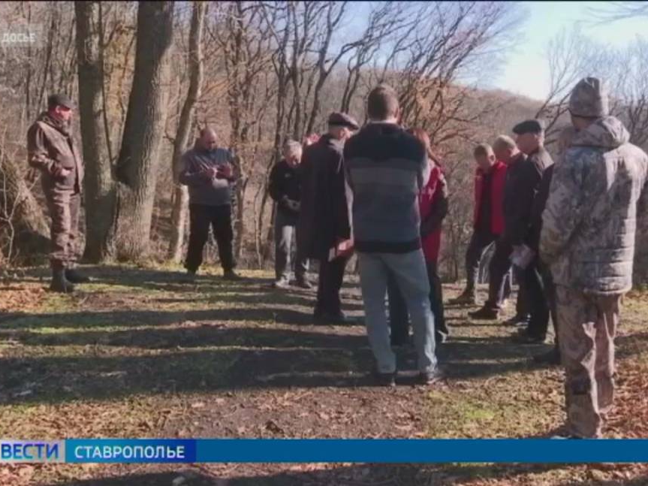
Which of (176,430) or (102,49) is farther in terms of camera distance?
(102,49)

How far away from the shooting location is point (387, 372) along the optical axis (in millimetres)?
5293

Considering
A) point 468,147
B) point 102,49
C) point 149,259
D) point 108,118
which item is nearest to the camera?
point 149,259

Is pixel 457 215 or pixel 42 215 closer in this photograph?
pixel 42 215

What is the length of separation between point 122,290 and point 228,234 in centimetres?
143

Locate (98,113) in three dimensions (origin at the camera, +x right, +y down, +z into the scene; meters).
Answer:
(-3.38, -1.95, 11.75)

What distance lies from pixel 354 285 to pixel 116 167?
4160 mm

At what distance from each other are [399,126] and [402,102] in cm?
2513

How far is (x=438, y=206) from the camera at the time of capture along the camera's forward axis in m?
6.08

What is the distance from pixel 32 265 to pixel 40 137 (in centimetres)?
382

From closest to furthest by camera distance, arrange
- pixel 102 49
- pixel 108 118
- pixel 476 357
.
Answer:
pixel 476 357, pixel 102 49, pixel 108 118

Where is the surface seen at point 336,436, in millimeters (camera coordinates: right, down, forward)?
(76, 1145, 4549)

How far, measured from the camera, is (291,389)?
524 cm

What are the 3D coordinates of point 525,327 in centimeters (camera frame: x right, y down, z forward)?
(187, 78, 706)

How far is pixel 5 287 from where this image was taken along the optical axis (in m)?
8.43

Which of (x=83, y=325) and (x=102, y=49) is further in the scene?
(x=102, y=49)

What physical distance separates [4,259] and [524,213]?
751cm

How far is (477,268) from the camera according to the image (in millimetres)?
8342

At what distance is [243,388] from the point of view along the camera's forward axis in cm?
524

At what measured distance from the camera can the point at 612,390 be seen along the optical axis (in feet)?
14.4

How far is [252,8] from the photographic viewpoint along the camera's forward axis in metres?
26.4

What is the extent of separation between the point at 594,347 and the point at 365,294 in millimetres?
1662

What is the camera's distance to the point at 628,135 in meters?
4.22
